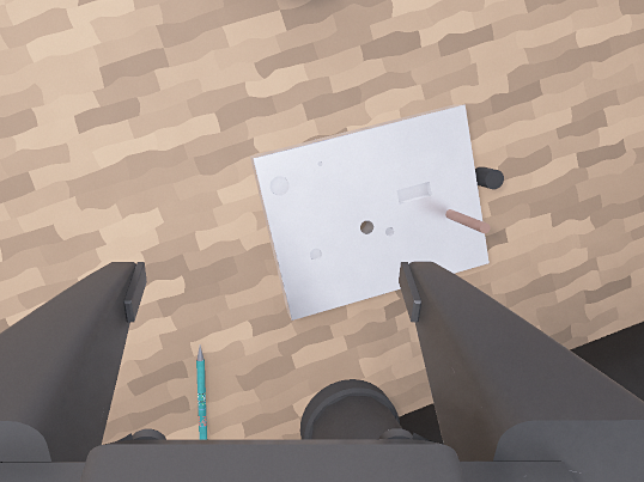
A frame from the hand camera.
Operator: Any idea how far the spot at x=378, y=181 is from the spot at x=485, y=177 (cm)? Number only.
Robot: 9
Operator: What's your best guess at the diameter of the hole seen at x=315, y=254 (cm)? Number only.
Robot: 1
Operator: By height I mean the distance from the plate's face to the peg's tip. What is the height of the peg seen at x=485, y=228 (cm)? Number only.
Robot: 6
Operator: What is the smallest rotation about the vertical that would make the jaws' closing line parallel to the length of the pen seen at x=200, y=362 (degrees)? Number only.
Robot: 89
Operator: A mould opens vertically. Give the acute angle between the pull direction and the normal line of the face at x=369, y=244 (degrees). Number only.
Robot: 0
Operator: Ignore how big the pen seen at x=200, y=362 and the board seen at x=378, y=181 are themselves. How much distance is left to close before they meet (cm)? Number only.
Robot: 8
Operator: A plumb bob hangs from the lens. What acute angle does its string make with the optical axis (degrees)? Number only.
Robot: 20
